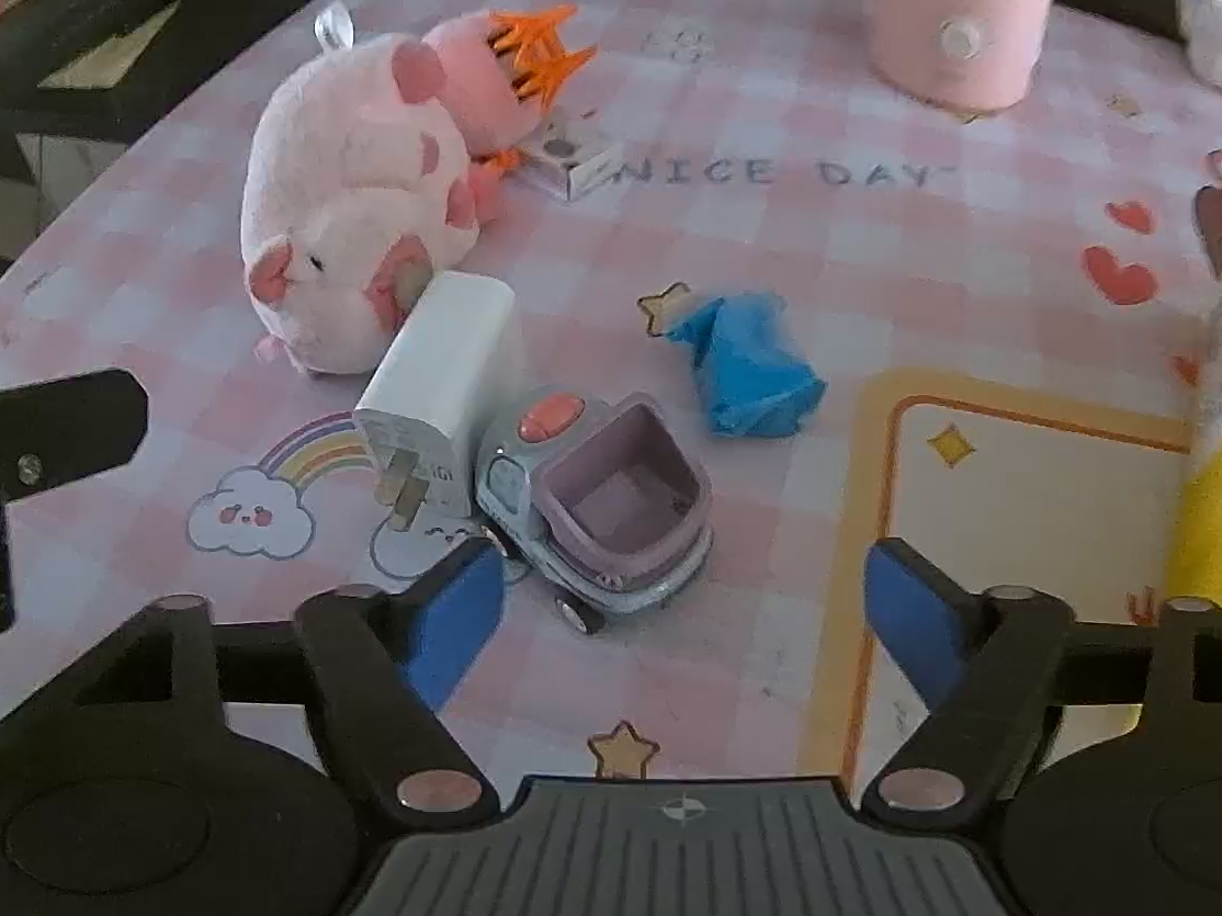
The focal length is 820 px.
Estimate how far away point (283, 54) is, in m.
0.39
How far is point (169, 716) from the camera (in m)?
0.06
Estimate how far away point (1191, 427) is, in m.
0.24
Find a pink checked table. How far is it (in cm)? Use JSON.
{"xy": [928, 244], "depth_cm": 29.3}
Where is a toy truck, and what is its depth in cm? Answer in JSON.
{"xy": [599, 508], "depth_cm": 18.1}
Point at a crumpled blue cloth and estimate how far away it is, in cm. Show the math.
Position in the image: (753, 364)
Endpoints: (712, 296), (783, 438)
Size in the image = sqrt((783 - 712)**2 + (438 - 296)**2) = 159 px
True size ~ 4.5 cm
Distance = focal length * true size / size in the image = 820 * 4.5 / 159 = 23.2 cm
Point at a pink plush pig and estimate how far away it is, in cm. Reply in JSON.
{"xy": [347, 222], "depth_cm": 21.2}
